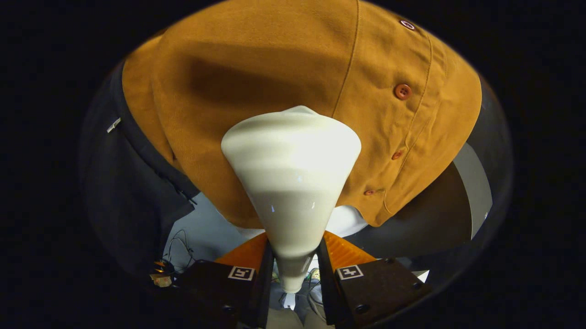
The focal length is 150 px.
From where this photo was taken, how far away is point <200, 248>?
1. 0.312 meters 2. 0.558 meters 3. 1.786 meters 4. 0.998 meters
2
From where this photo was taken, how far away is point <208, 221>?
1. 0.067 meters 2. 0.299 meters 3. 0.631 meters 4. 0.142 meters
3
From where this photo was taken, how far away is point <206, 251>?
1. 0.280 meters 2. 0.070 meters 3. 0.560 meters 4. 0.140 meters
3
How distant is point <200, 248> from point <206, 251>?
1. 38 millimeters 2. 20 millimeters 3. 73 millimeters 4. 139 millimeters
1
